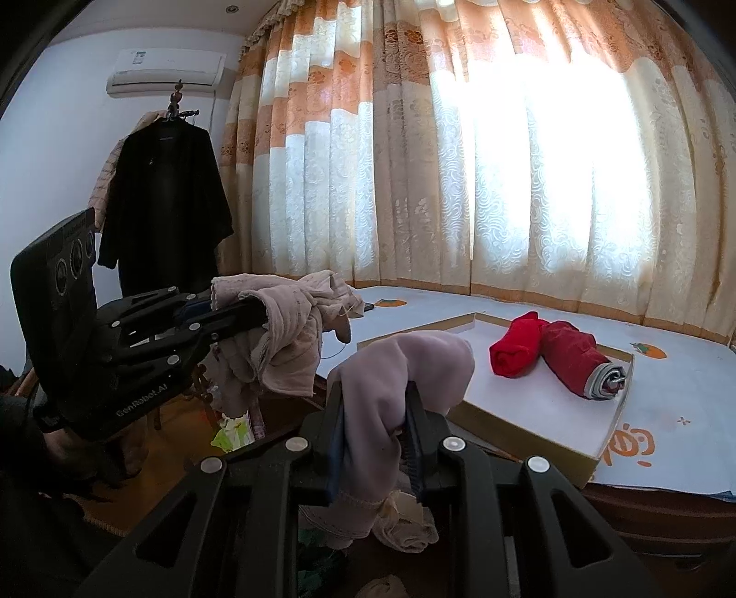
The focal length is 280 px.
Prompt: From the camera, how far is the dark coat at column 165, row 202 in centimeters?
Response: 88.1

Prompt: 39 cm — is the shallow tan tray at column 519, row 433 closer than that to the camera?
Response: Yes.

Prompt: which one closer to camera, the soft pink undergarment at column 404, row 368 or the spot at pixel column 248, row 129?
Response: soft pink undergarment at column 404, row 368

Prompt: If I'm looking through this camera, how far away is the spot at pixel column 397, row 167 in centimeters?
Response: 78.3

